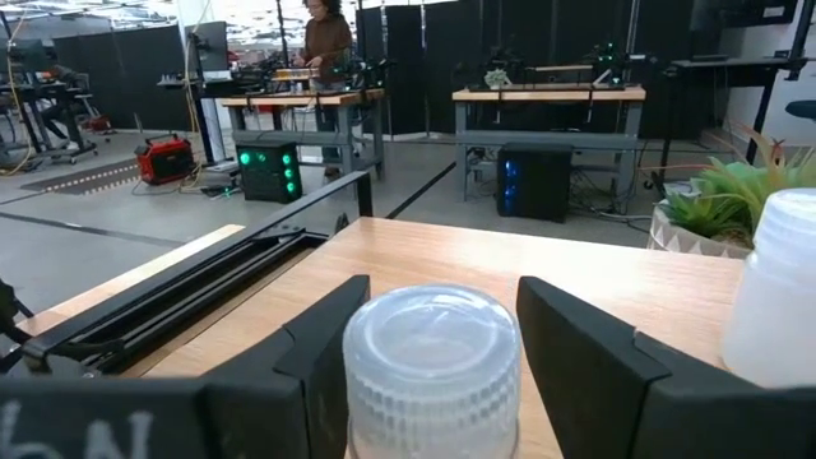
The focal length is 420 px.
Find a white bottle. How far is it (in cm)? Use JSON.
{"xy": [769, 343], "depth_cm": 12.8}
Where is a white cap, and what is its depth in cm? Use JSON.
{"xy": [431, 338], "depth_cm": 7.9}
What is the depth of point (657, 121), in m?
3.115
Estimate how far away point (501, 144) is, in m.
2.598
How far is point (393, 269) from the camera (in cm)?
22.1
